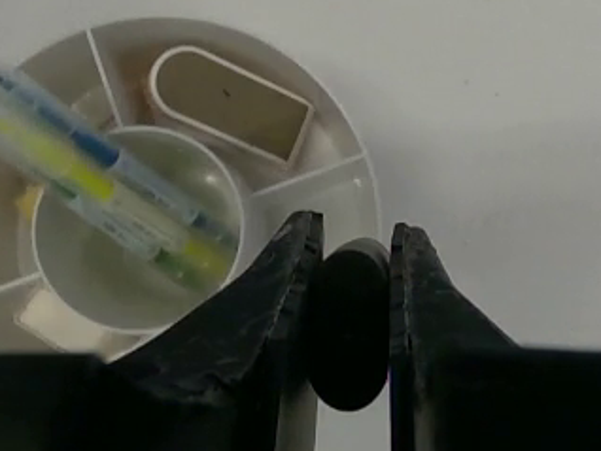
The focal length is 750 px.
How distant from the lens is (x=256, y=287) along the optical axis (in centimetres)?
10.7

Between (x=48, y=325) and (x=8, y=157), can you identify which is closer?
(x=8, y=157)

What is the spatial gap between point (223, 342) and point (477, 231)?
0.27 metres

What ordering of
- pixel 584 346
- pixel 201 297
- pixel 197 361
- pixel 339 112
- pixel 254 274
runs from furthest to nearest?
pixel 584 346
pixel 201 297
pixel 339 112
pixel 254 274
pixel 197 361

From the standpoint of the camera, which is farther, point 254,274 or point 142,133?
point 142,133

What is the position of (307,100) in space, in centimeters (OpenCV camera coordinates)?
(0.3, -4.5, 26.7)

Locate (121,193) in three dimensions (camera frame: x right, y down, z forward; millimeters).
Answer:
(-53, -10, 232)

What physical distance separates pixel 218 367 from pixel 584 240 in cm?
29.8

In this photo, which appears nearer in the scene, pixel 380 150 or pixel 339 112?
pixel 339 112

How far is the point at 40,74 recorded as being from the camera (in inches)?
10.31

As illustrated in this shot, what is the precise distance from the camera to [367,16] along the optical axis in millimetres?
349

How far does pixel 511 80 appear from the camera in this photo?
346 mm

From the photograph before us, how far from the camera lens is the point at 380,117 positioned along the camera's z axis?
347 millimetres

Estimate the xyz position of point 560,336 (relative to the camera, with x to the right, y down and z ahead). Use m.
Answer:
(0.121, 0.052, 0.339)

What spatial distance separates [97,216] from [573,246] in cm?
21.8

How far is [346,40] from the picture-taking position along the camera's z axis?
0.35 m

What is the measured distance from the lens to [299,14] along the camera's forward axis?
13.81 inches

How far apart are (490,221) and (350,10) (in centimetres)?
12.1

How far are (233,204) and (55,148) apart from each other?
0.220 ft

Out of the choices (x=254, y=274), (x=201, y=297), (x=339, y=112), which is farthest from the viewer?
(x=201, y=297)

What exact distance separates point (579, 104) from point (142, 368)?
31.4cm

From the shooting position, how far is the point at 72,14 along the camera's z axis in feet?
1.16

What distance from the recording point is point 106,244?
0.25 metres
